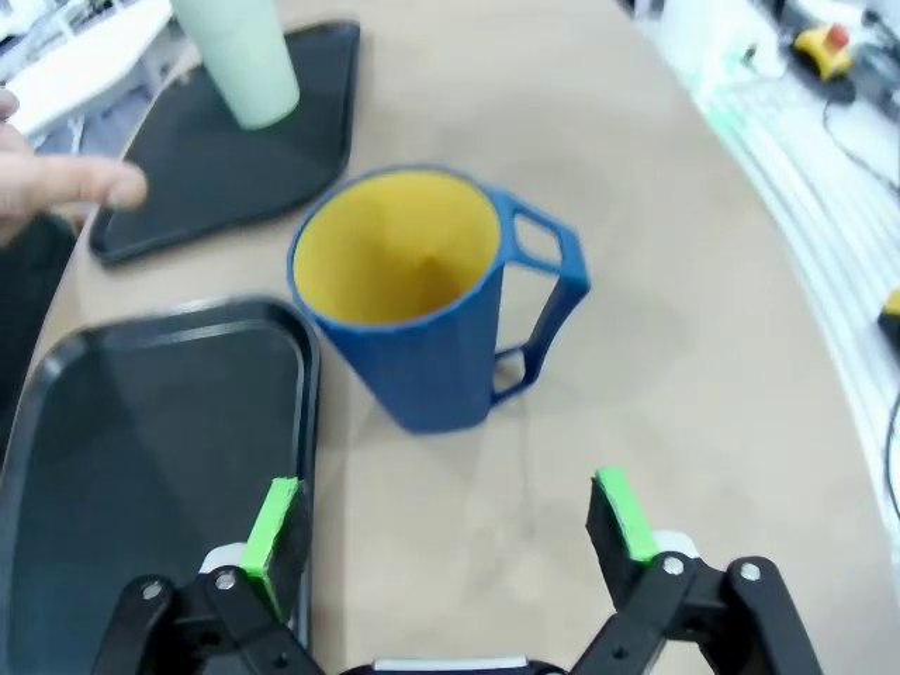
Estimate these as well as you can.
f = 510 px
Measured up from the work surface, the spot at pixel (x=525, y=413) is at 0.0 cm.
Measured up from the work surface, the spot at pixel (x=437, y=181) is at 11.1 cm.
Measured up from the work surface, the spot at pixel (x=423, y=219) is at 8.9 cm.
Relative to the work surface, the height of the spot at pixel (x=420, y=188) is 10.6 cm.
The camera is 24.1 cm above the work surface.
